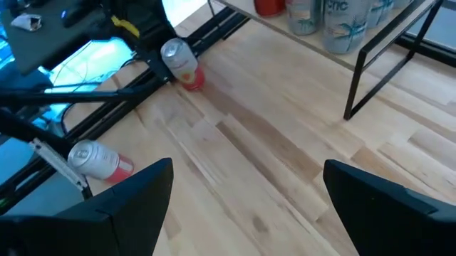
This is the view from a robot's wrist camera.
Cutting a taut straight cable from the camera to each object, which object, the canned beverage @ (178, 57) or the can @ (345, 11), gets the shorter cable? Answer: The can.
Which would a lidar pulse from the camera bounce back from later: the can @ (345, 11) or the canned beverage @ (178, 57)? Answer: The canned beverage.
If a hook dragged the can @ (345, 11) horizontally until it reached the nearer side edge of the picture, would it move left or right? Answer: Right.
